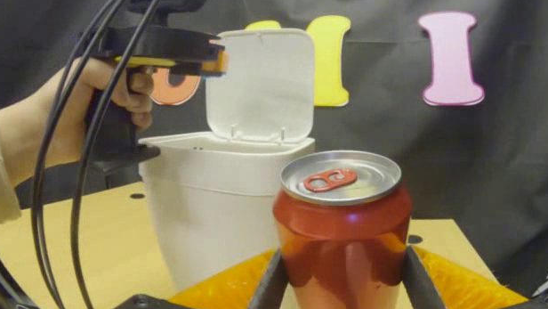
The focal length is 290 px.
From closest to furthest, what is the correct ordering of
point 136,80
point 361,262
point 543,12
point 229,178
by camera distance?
point 361,262 → point 136,80 → point 229,178 → point 543,12

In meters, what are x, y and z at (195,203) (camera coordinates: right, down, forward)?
(-0.092, 0.064, 0.316)

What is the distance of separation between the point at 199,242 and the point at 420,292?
11.36 inches

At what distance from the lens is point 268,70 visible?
0.451m

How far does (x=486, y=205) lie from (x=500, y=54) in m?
0.482

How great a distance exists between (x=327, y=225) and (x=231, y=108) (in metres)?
0.418

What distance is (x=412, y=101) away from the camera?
663 millimetres

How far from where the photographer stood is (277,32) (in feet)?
1.404

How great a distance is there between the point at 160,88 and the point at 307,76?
0.785 m

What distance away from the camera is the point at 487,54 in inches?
21.34

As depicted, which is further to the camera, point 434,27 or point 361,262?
point 434,27

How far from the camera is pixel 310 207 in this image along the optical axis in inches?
4.28

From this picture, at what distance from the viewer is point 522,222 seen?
56.0cm

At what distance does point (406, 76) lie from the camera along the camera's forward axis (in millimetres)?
662

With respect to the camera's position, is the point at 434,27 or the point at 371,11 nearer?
the point at 434,27

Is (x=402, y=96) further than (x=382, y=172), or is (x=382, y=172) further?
(x=402, y=96)

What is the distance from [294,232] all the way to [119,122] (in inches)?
8.34

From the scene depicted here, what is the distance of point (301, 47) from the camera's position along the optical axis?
0.424m

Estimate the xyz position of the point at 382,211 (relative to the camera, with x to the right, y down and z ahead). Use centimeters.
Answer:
(4.1, 2.6, 10.4)

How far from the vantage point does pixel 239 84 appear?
0.474m

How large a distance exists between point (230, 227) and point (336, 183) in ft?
0.740

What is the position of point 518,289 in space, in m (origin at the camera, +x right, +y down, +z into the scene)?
(0.742, 0.558, 0.579)

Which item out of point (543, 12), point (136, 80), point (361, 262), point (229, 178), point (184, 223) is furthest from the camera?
point (543, 12)
